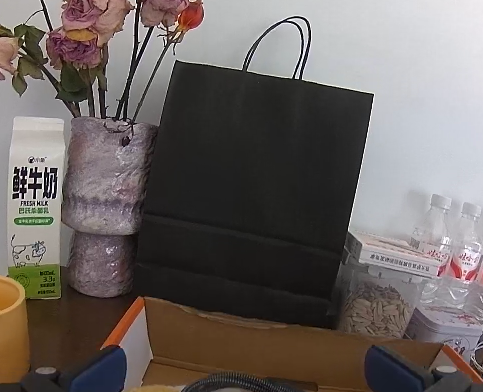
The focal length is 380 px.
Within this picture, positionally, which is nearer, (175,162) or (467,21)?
(175,162)

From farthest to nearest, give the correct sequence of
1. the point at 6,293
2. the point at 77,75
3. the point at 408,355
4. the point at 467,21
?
the point at 467,21
the point at 77,75
the point at 408,355
the point at 6,293

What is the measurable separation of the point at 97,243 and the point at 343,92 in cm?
36.4

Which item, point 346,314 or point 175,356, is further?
point 346,314

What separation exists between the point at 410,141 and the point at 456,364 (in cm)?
35.0

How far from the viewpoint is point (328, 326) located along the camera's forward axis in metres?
0.47

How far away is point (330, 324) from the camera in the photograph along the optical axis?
1.562 ft

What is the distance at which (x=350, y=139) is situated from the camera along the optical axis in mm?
430

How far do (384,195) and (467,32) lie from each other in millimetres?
335

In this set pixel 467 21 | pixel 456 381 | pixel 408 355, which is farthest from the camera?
pixel 467 21

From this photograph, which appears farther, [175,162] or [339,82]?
[339,82]

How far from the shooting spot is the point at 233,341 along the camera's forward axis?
1.114 feet

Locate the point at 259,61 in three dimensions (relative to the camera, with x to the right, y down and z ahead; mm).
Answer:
(26, -200, 530)

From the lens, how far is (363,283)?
1.454 ft

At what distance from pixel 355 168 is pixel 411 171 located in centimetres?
17.2

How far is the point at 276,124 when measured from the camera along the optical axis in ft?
1.47

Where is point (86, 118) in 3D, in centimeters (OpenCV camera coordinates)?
(-19.2, -10.2, 43.5)

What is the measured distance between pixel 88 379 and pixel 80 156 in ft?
1.28

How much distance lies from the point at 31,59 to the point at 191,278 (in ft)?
1.17

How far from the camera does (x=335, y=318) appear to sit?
0.47 m

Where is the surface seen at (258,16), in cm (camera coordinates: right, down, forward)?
(2.5, -27.9, 53.3)

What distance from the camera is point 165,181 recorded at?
17.95 inches

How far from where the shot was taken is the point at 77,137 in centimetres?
44.3
